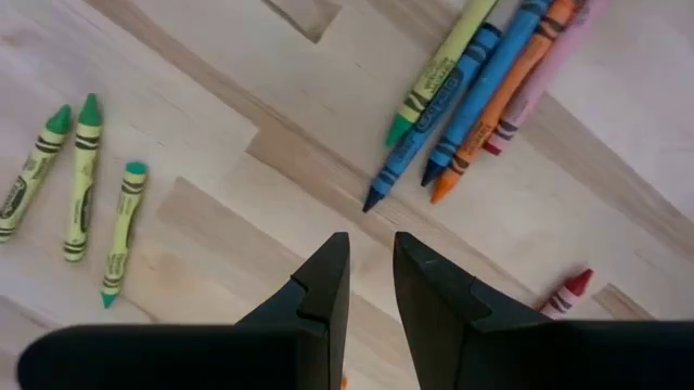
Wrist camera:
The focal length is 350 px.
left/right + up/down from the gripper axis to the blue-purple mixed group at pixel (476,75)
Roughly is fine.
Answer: Go 4 cm right and 5 cm up.
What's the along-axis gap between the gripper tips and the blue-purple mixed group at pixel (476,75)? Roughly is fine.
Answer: Around 5 cm to go.
